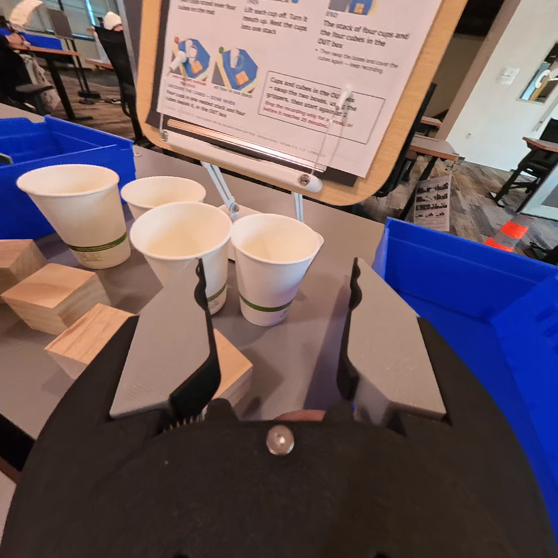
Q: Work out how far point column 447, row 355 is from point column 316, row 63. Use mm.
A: 285 millimeters.
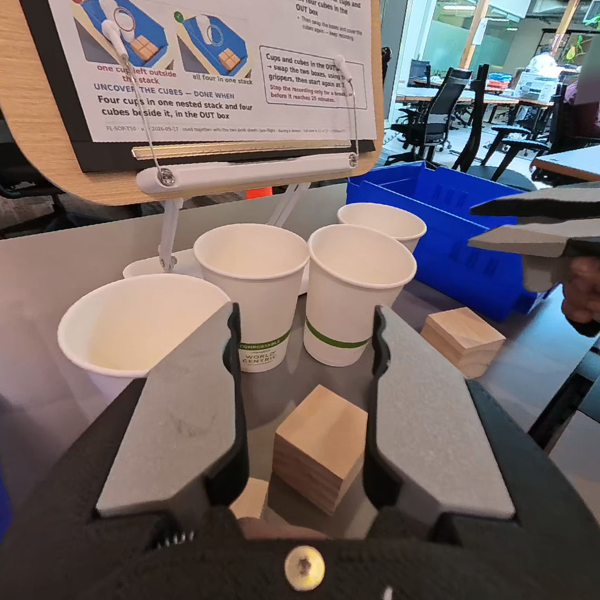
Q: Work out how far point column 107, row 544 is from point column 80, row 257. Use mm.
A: 469 millimeters.
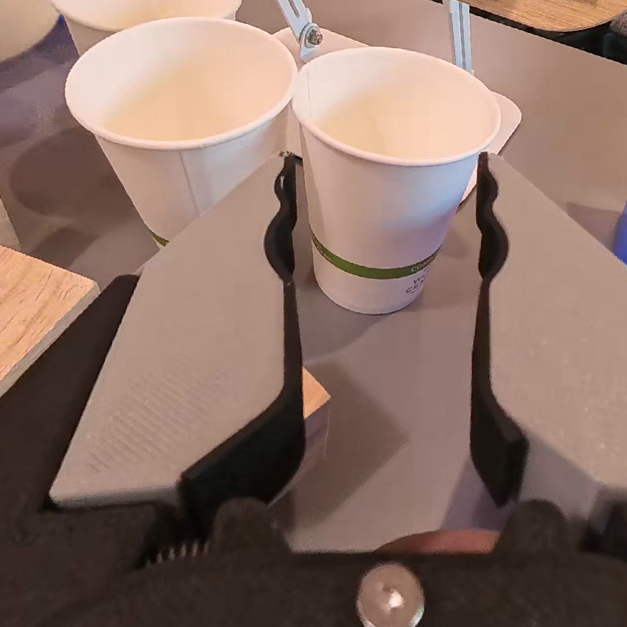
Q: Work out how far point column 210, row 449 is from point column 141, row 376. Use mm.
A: 16 millimeters.
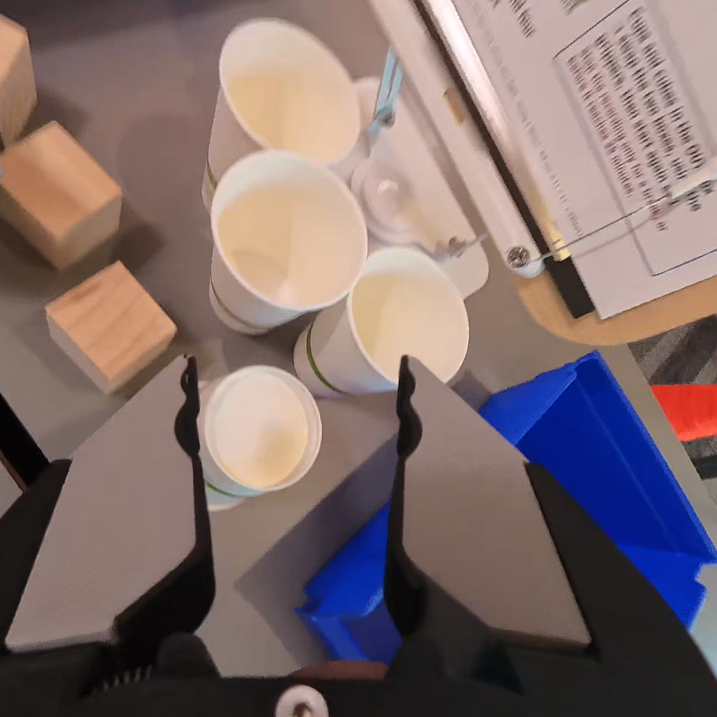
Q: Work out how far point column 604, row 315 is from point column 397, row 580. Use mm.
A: 262 millimeters.
